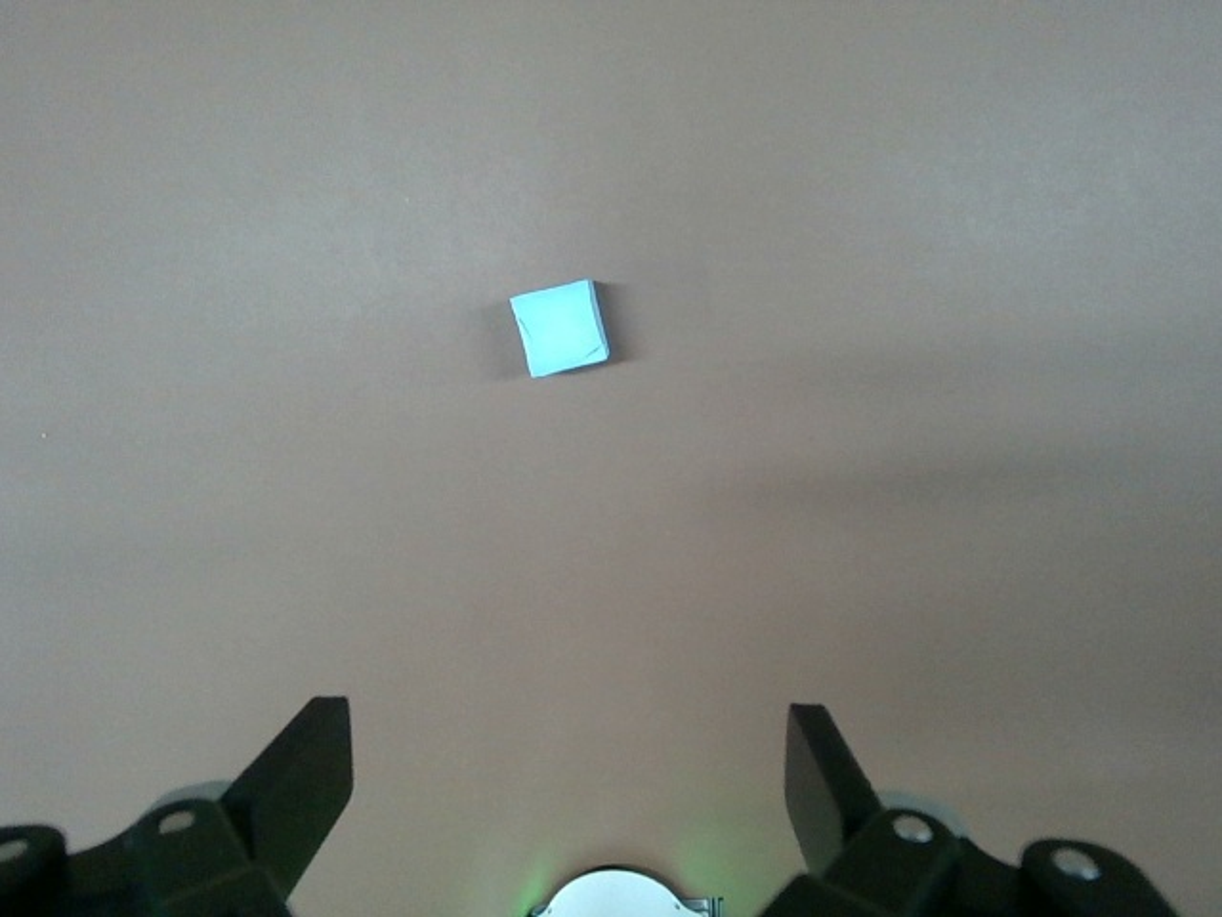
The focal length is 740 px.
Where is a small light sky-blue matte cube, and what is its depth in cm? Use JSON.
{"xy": [558, 319], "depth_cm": 54.5}
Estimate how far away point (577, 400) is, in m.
0.611
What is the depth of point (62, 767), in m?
0.700
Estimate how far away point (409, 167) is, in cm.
57.6
